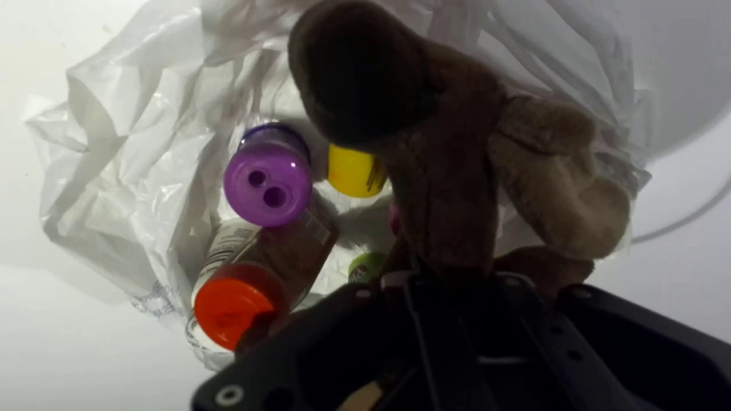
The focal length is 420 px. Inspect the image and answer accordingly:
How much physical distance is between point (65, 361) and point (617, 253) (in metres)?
0.506

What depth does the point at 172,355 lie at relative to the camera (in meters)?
0.401

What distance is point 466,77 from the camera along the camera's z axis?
0.106m

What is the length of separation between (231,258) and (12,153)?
0.179 m

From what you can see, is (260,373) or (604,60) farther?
(604,60)

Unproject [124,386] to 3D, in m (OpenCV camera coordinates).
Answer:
(-0.250, 0.184, 0.431)

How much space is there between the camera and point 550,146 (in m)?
0.104

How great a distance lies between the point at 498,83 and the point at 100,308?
14.87 inches

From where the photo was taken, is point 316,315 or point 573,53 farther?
point 573,53

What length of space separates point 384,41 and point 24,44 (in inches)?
9.33

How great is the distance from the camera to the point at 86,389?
43.0 cm

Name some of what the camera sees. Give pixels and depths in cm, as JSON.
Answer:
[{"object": "purple tub", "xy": [269, 183], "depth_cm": 21.4}, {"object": "brown plush toy", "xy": [452, 200], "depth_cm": 11.8}]

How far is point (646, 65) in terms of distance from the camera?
252 millimetres

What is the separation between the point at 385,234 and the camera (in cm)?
30.3

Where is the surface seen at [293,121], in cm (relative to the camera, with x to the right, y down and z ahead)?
(-4.4, -5.2, 25.2)

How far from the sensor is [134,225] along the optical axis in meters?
0.236

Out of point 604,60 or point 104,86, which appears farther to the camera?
point 604,60

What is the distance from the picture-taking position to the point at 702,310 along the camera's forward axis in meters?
0.396
